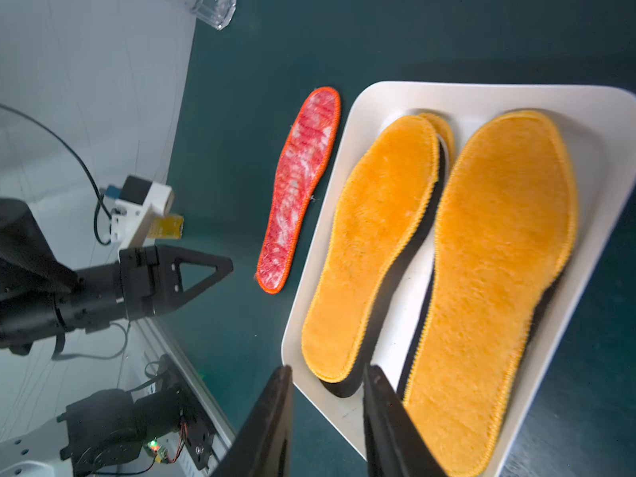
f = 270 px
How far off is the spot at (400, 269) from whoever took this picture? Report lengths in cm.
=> ~22.0 cm
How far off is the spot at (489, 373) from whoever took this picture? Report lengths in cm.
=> ~17.5 cm
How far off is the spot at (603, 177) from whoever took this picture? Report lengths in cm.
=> ~15.7 cm
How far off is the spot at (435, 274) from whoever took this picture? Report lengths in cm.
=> ~20.2 cm
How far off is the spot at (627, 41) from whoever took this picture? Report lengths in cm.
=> ~16.7 cm
